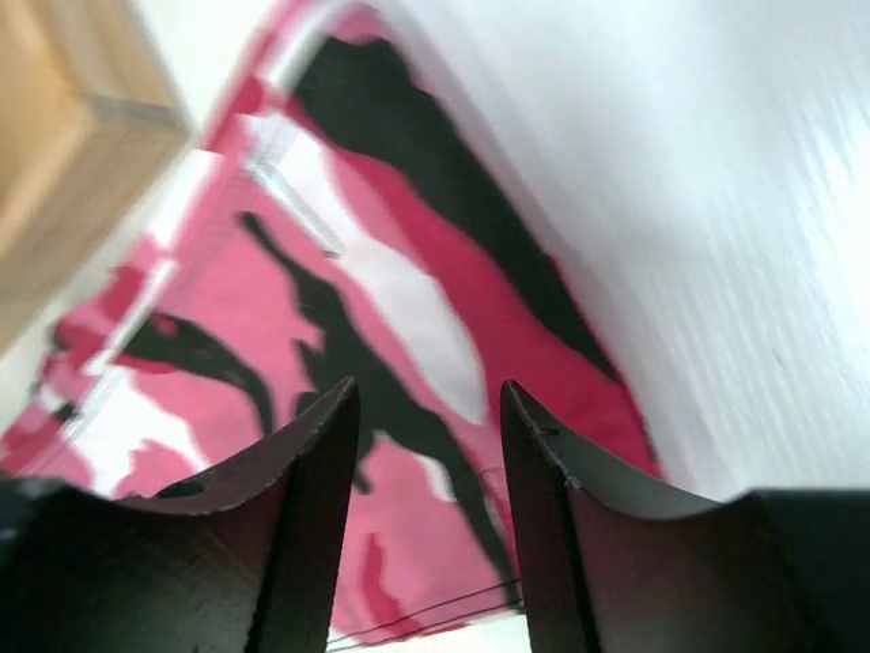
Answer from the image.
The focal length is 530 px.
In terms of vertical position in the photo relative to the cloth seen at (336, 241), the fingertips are further down.
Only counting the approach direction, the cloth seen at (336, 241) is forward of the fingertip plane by 7.4 centimeters.
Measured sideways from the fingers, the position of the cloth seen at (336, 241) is 3.6 centimeters to the left.
